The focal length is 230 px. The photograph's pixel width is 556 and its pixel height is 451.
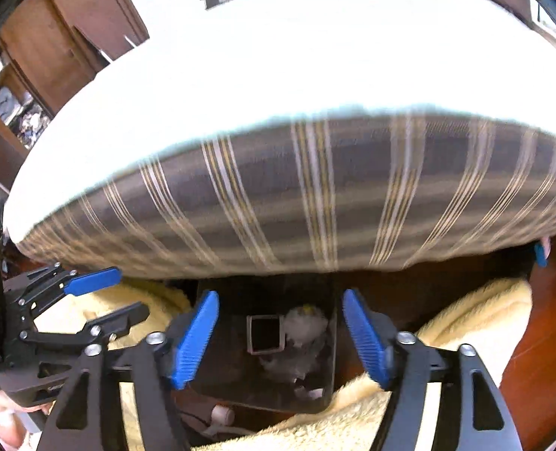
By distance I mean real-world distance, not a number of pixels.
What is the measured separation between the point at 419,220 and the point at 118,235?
20.1 cm

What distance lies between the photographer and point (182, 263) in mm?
174

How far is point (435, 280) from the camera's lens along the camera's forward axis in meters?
0.338

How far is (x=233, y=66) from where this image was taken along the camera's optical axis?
0.076m

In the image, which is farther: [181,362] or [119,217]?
[119,217]

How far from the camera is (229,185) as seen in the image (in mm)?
102

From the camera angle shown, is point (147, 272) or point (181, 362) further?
point (147, 272)

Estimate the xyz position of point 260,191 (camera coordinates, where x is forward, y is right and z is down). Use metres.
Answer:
(0.103, -0.008, -0.015)

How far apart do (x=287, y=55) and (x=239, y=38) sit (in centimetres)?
2.4

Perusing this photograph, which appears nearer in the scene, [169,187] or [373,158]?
[373,158]

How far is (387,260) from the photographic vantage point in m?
0.161

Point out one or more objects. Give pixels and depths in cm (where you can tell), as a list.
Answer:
- fluffy cream blanket [467, 319]: 25.8 cm
- flat dark box [266, 334]
- small plush toy [304, 323]

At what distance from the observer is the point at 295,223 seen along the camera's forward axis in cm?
11.8

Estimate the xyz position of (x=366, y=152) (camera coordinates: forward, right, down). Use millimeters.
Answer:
(83, 34, -29)

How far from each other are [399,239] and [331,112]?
93mm

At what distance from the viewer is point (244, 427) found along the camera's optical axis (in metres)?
0.340

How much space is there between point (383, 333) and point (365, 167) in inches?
2.61

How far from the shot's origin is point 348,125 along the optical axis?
0.076m
